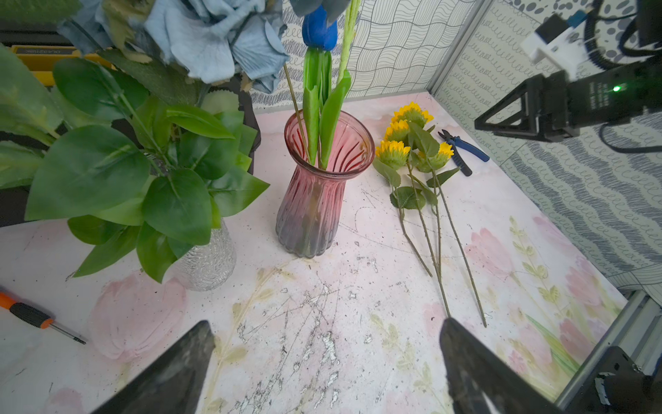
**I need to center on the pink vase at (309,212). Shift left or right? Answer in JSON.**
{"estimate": "left"}

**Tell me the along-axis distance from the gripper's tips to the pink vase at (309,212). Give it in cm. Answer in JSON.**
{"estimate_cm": 20.4}

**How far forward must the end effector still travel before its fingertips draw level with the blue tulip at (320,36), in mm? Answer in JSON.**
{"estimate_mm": 181}

